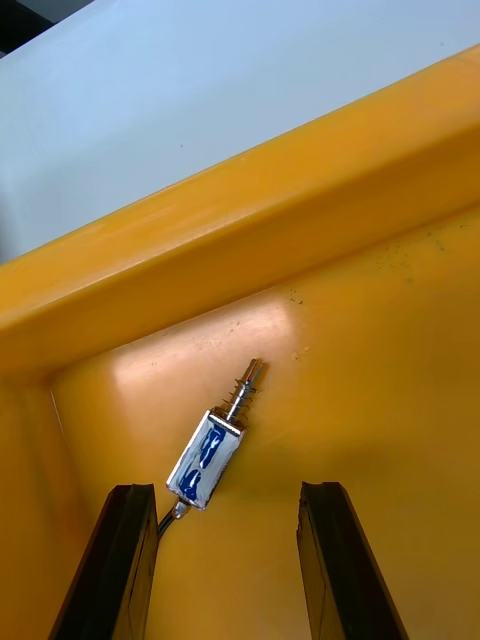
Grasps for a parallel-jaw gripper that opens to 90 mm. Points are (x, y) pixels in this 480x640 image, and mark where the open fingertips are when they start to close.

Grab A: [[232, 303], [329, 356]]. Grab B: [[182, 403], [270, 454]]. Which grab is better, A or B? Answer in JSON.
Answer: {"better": "B", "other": "misses"}

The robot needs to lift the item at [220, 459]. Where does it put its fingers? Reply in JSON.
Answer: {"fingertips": [[141, 448], [289, 434]]}

